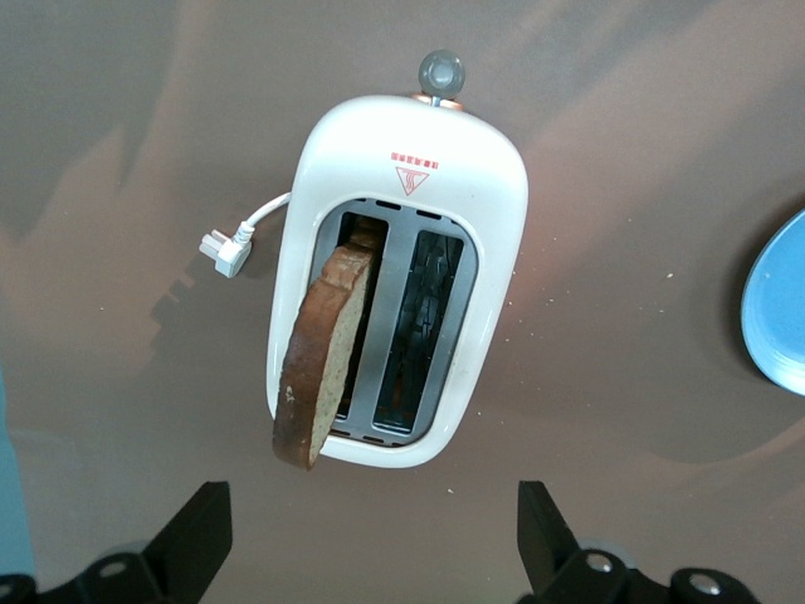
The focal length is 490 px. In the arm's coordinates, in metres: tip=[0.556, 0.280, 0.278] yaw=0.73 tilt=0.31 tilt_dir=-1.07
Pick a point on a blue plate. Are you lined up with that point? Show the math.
Blue plate: at (772, 311)
Spot straight below the gripper: (404, 327)
Gap right in the image: about 0.312 m
Gap up in the image: about -0.051 m, after correcting for the viewing angle (in raw pixels, the point is above the landing spot)
Image right, in the arm's axes = (cos(yaw), sin(yaw)) = (cos(0.73), sin(0.73)) = (0.745, 0.667)
Image up, in the arm's axes = (-sin(yaw), cos(yaw)) = (-0.667, 0.745)
Move = gap right * image right + gap up * image up = 0.312 * (0.745, 0.667) + (-0.051) * (-0.667, 0.745) = (0.266, 0.170) m
Goal = tip + move = (0.556, 0.280) + (0.266, 0.170) = (0.822, 0.450) m
Length of the move = sqrt(0.266^2 + 0.170^2) = 0.316 m
Lined up (within 0.02 m)? 0.316 >= 0.02, so no
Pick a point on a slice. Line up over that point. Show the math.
Slice: at (331, 313)
Spot straight below the gripper: (404, 327)
Gap right in the image: about -0.027 m
Gap up in the image: about 0.037 m
Image right, in the arm's axes = (cos(yaw), sin(yaw)) = (cos(0.73), sin(0.73)) = (0.745, 0.667)
Image up, in the arm's axes = (-sin(yaw), cos(yaw)) = (-0.667, 0.745)
Move = gap right * image right + gap up * image up = -0.027 * (0.745, 0.667) + 0.037 * (-0.667, 0.745) = (-0.045, 0.010) m
Goal = tip + move = (0.556, 0.280) + (-0.045, 0.010) = (0.511, 0.290) m
Length of the move = sqrt((-0.045)^2 + 0.010^2) = 0.046 m
Already lined up (within 0.02 m)? 0.046 >= 0.02, so no
